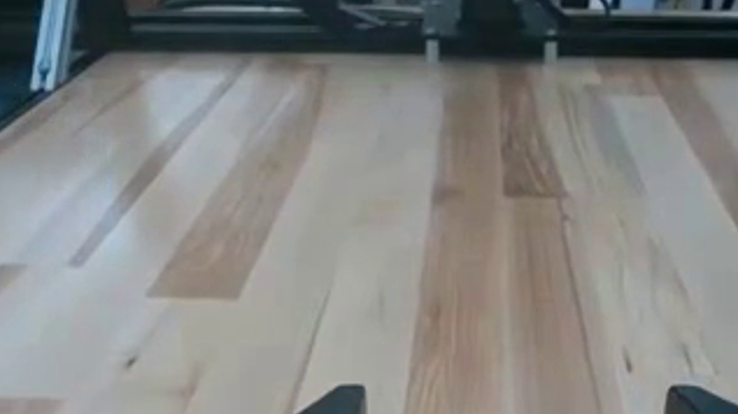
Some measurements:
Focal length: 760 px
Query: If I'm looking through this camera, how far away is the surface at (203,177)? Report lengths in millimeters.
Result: 494 mm.
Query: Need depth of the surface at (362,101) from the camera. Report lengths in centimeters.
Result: 60.8 cm.
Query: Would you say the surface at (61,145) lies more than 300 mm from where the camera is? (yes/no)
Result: Yes.
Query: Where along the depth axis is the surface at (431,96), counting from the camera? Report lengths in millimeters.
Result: 613 mm.
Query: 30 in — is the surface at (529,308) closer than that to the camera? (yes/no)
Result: Yes.
